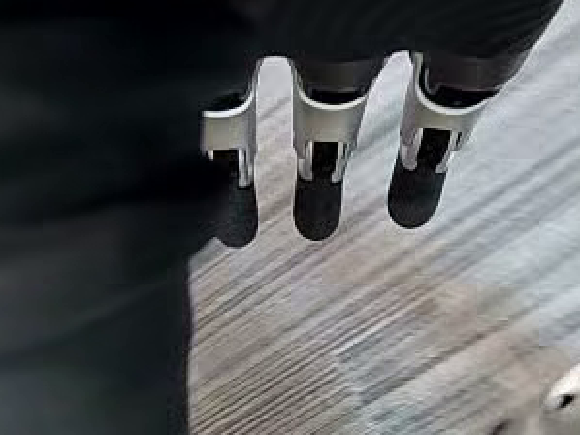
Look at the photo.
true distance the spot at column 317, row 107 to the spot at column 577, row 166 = 19.1 in
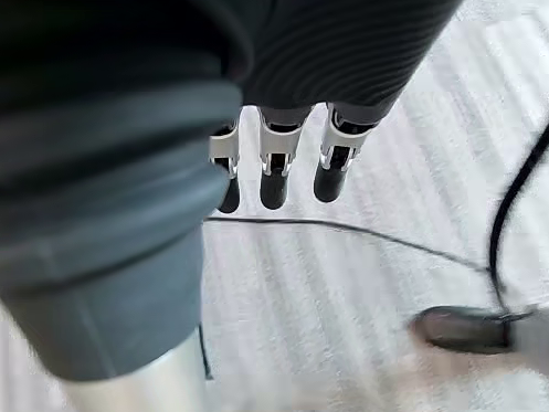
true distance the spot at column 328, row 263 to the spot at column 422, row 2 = 20.8 in
